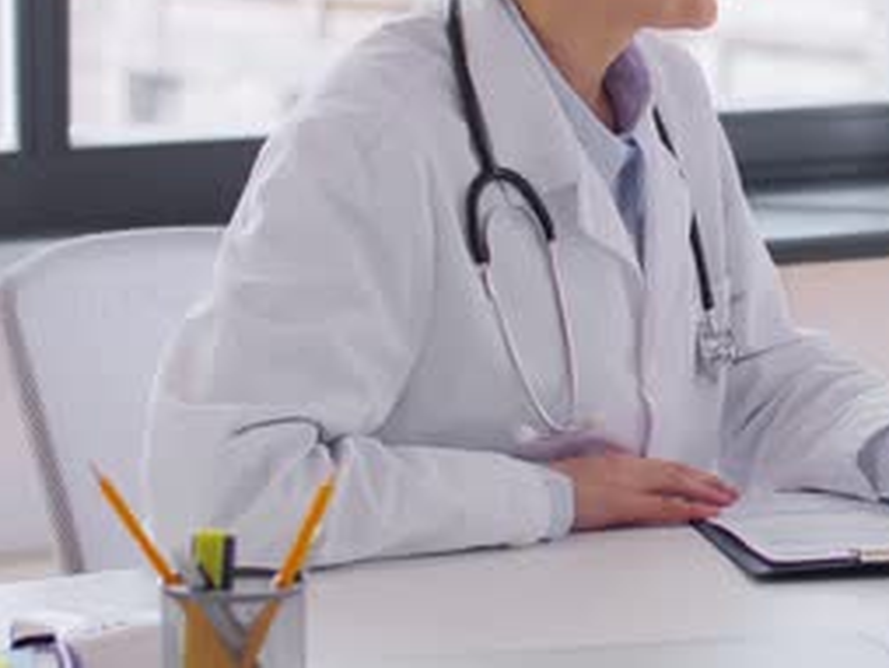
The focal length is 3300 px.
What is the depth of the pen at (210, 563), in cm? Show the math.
Edge pixels: (213, 528), (213, 590)
Actual span across the view: about 3.1 cm
Span in pixels = 590 - 528 = 62 px
Distance from the camera = focal length * actual span / span in pixels = 3300 * 3.1 / 62 = 165.0 cm
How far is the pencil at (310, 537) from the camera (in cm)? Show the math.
Edge pixels: (338, 472), (281, 590)
Actual span across the view: about 6.7 cm
Span in pixels = sqrt((338 - 281)^2 + (590 - 472)^2) = 131 px
Distance from the camera = focal length * actual span / span in pixels = 3300 * 6.7 / 131 = 168.8 cm
